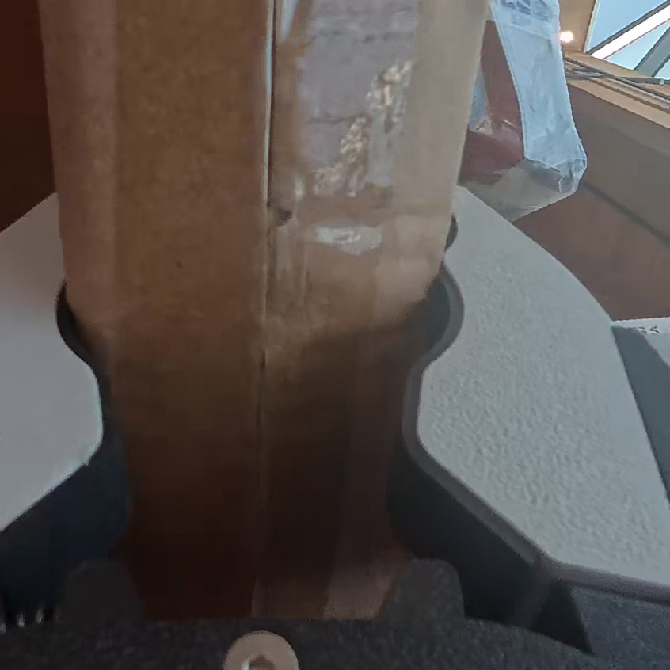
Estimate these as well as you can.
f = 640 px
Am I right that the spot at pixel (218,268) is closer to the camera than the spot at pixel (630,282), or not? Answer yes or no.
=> Yes.
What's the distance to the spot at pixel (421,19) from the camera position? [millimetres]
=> About 77 millimetres.
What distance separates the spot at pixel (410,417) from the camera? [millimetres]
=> About 80 millimetres.
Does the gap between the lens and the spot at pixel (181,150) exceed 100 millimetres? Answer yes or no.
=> No.
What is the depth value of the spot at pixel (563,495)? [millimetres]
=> About 74 millimetres.
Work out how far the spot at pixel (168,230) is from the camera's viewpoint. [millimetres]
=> About 80 millimetres.
